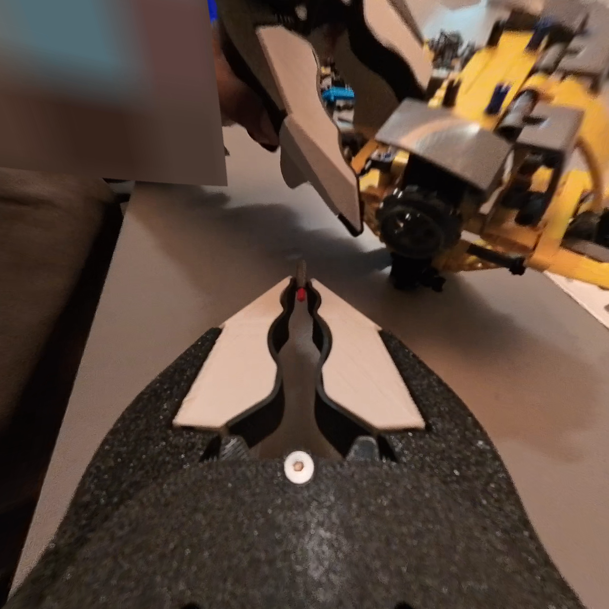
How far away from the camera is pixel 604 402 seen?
0.488ft

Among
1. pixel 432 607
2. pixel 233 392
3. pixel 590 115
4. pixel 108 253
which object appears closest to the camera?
pixel 432 607

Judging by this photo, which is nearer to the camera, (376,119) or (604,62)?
(604,62)

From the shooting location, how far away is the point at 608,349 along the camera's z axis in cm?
16.2

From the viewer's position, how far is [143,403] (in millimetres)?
69

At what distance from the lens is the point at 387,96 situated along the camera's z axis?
0.16 metres

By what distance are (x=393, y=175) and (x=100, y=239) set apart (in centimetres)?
28.2

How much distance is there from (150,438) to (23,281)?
22.7cm

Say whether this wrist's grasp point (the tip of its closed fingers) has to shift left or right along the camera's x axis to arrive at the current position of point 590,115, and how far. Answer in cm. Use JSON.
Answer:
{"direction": "right", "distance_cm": 11.1}

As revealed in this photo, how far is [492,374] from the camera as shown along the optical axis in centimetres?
16.3

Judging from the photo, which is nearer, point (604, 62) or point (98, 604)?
point (98, 604)

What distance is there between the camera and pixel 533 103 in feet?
0.31

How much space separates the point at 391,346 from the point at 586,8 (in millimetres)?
180

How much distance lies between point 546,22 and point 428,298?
0.472ft

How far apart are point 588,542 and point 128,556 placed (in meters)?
0.20

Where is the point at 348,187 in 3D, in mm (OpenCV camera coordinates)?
(22, -59, 129)

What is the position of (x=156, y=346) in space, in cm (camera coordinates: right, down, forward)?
(-11.7, 3.3, 20.2)

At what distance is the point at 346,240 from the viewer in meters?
0.23

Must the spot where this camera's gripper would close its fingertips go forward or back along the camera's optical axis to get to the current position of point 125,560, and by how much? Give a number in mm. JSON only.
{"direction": "back", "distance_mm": 112}

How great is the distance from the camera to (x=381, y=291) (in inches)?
7.96

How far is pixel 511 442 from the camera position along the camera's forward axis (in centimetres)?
14.5

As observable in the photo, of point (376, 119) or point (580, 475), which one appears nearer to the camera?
point (580, 475)

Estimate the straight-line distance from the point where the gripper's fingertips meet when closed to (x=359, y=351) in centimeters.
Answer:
7.6

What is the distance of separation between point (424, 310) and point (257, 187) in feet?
0.70

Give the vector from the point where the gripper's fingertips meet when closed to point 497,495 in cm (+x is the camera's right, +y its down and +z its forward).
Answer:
(3.9, 5.3, -10.1)

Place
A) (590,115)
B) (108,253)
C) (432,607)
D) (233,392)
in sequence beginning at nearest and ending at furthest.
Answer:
(432,607), (233,392), (590,115), (108,253)

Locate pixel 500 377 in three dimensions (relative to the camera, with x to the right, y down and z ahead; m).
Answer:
(0.124, 0.046, 0.162)
